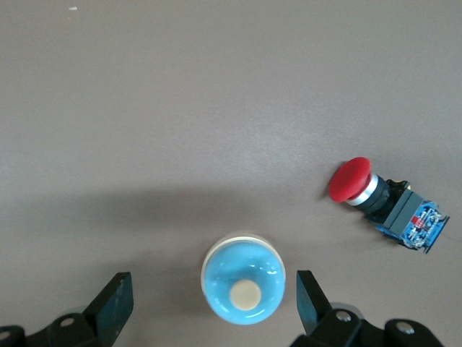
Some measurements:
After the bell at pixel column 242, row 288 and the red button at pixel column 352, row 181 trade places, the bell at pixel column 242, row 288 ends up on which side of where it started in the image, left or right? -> Right.
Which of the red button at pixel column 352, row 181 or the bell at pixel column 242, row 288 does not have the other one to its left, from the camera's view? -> The bell.
